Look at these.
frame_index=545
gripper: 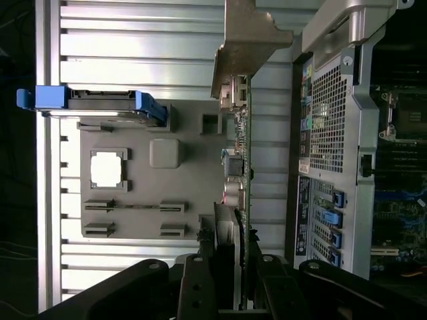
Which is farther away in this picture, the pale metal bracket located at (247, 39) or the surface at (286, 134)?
The surface at (286, 134).

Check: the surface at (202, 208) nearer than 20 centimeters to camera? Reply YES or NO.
NO.

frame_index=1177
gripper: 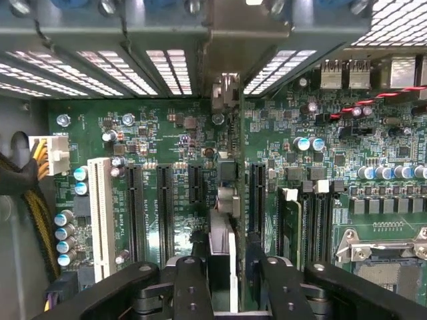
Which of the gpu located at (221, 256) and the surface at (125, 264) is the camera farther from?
The surface at (125, 264).

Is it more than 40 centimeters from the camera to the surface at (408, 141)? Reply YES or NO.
NO.

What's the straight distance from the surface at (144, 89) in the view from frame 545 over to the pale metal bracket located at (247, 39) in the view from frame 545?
32.7 centimeters.

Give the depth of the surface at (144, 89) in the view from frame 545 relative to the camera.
39.3 centimeters.

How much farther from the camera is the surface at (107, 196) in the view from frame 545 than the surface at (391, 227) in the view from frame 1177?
20.6 centimeters.

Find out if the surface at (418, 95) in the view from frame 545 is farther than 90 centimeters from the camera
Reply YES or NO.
NO.

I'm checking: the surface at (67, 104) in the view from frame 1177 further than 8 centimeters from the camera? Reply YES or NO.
YES.

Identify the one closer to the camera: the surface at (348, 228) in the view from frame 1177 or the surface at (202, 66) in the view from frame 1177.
The surface at (202, 66) in the view from frame 1177.

